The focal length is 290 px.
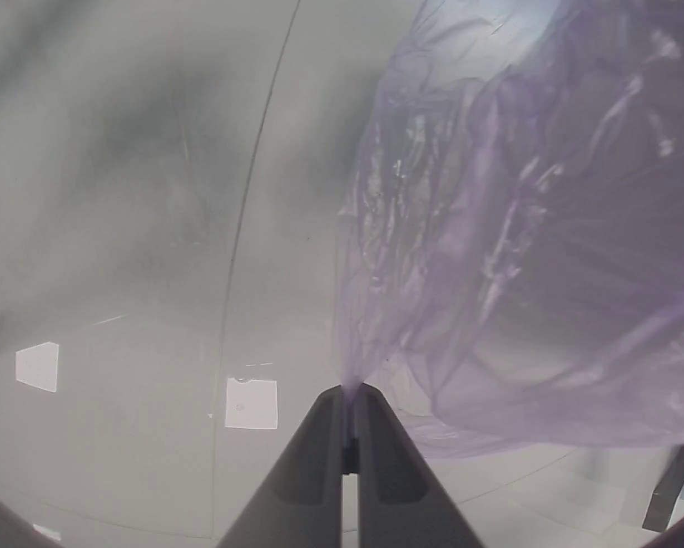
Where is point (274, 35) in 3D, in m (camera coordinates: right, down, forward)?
(-0.073, -0.252, 0.243)

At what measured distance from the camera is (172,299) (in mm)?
187

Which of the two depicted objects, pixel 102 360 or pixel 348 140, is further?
pixel 348 140

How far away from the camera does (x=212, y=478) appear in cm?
18.1

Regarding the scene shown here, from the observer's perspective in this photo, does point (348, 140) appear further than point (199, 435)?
Yes

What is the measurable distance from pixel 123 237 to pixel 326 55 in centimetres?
27.3

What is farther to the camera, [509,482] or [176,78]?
[509,482]

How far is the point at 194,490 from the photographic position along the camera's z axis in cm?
17.4

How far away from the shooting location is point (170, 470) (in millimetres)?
170

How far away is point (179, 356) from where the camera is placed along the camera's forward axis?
0.607 feet

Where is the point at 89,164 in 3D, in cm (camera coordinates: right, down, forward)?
(-19.7, -8.0, 16.8)

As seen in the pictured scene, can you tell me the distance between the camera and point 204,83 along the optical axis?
0.209 m

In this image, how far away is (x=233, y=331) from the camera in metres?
0.201

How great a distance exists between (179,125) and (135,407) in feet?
0.718

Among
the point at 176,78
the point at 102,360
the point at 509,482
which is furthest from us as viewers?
the point at 509,482

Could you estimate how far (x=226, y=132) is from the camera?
21.4 cm

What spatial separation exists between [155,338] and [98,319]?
4.4cm

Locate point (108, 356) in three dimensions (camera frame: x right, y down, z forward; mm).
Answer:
(-161, 61, 165)

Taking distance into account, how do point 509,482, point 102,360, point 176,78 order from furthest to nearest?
point 509,482, point 176,78, point 102,360

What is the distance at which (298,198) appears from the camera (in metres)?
0.232

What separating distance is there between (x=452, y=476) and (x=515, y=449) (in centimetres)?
10.4

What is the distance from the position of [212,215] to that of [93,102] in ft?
0.503

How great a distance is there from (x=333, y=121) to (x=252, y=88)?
8.4cm
